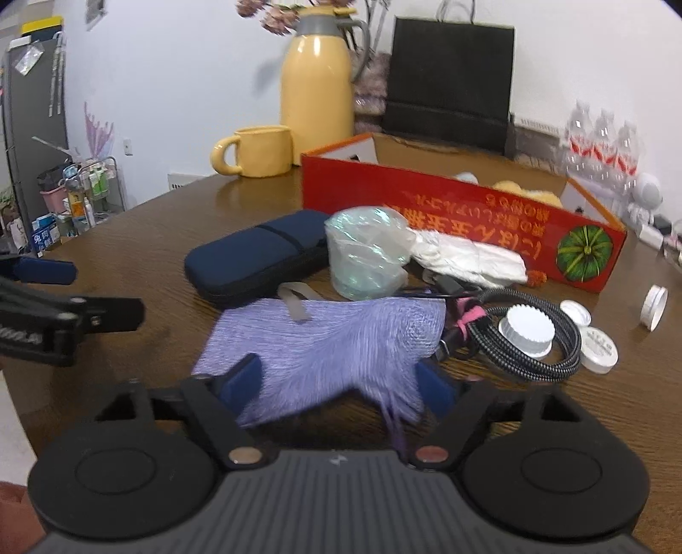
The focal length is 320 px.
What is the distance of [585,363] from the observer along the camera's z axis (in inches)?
6.43

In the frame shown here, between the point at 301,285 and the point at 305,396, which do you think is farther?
the point at 301,285

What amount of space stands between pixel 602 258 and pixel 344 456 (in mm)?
297

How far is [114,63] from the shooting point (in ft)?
3.355

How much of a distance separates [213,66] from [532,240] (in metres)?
1.082

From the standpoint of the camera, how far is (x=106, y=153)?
4.507ft

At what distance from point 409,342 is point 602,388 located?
0.469 ft

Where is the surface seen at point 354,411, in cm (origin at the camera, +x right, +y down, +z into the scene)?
(0.7, 6.1, 14.5)

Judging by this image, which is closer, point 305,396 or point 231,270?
point 305,396

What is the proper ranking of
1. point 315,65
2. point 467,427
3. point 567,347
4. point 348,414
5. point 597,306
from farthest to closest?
1. point 315,65
2. point 597,306
3. point 567,347
4. point 348,414
5. point 467,427

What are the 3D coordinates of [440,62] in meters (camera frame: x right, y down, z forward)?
(0.195, -0.432, 0.484)

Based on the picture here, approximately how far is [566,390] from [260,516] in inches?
7.49

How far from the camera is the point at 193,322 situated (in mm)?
196

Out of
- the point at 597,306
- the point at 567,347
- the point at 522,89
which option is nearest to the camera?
the point at 567,347

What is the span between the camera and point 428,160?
456mm

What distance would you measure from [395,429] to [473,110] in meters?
0.586

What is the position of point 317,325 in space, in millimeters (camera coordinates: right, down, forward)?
(-14, 24, 189)

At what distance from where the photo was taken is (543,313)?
18.7cm

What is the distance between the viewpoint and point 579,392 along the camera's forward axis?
14.9cm

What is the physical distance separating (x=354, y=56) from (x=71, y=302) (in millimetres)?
647

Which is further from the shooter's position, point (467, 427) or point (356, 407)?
point (356, 407)

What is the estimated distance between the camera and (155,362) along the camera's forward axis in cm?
16.5

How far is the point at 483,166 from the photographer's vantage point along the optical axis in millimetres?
424
